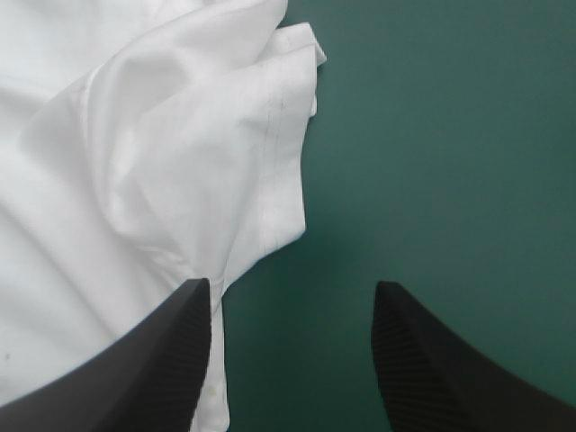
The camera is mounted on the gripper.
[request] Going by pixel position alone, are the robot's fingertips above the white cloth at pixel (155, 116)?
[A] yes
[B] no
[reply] B
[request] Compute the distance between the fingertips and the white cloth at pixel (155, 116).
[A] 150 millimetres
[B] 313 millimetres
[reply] A
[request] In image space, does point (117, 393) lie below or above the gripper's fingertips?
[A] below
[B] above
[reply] A
